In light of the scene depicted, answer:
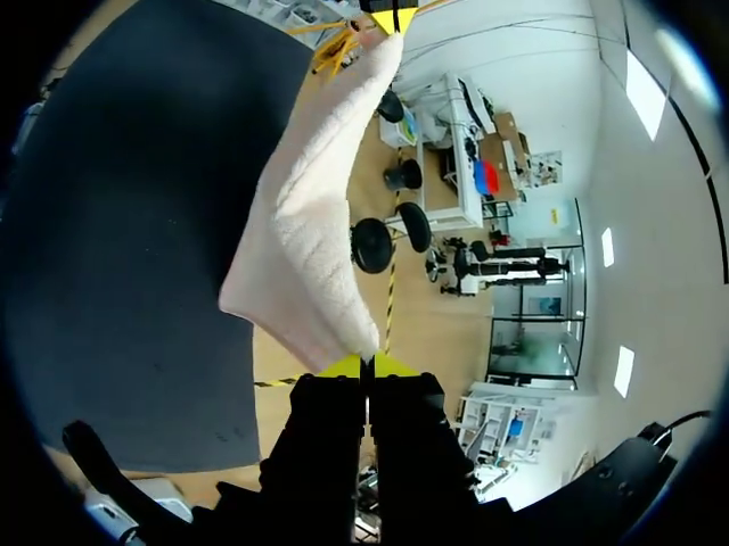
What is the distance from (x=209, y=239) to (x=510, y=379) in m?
4.795

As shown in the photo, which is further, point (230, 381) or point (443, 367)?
point (443, 367)

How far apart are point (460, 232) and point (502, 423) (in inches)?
111.38

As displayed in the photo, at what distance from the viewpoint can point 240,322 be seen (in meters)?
0.406

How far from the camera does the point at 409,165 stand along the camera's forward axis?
1764 millimetres

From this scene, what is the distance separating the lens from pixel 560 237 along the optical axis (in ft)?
11.104

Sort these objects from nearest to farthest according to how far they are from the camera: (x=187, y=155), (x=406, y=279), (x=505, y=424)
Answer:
(x=187, y=155) < (x=406, y=279) < (x=505, y=424)

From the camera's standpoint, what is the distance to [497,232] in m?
4.107

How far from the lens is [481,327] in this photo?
3.612 meters

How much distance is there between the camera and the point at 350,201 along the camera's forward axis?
159.9cm

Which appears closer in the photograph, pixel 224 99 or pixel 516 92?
pixel 224 99

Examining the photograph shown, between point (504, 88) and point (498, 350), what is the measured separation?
4.264 metres

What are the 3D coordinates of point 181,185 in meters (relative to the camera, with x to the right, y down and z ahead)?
(-0.342, -0.152, 0.315)

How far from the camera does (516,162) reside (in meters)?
2.231

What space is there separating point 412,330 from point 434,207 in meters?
1.315

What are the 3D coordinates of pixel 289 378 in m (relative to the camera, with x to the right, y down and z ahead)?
(-0.454, 0.614, 1.208)

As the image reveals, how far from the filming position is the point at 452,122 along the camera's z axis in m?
1.482

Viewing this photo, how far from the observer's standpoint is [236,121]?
0.380m

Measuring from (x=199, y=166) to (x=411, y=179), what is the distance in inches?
65.67

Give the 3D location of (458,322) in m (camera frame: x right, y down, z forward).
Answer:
(1.142, 0.680, 2.909)

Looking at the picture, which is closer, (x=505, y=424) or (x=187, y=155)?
(x=187, y=155)

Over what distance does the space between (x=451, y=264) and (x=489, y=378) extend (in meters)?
2.849

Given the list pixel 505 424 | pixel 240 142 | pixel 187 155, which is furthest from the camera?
pixel 505 424
